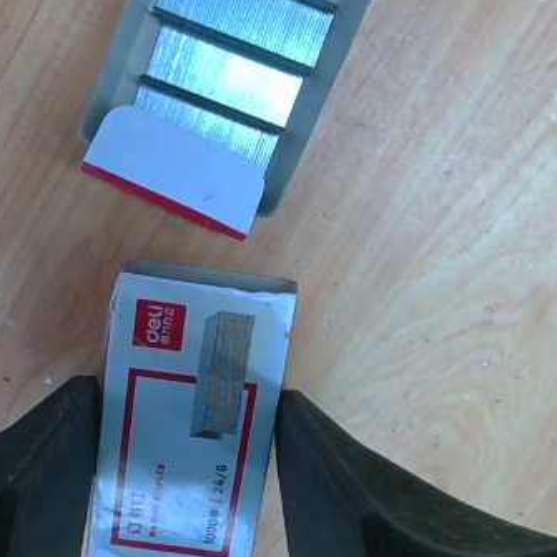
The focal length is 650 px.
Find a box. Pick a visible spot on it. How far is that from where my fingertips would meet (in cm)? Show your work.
Where the fingertips would meet: pixel (183, 399), depth ≈ 14.9 cm
Box: pixel (200, 336), depth ≈ 13.1 cm
Ahead = object depth - fingertip depth = 13.1 - 14.9 = -1.8 cm
Right of the fingertips ≈ 0.4 cm
Down from the fingertips ≈ -1.5 cm
Total distance = √(ahead² + right² + down²) = √((-1.8)² + 0.4² + (-1.5)²) = 2.4 cm
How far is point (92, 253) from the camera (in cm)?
14.5
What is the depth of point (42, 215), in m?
0.143
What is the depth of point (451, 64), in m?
0.134
